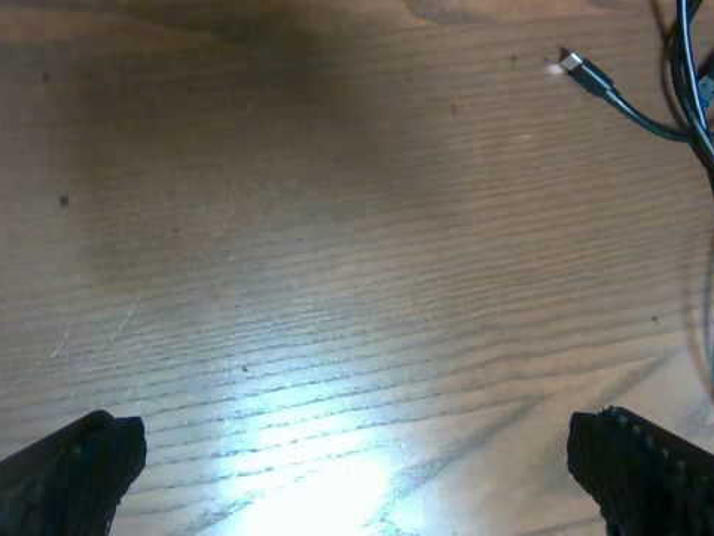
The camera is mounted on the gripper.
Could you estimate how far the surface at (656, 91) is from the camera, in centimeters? ~24 centimeters
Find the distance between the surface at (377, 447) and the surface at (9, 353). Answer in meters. ~0.15 meters
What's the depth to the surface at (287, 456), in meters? ~0.21 meters
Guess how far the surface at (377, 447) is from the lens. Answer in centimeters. ~22 centimeters
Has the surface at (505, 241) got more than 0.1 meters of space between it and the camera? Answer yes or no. yes
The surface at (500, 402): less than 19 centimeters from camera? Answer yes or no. no
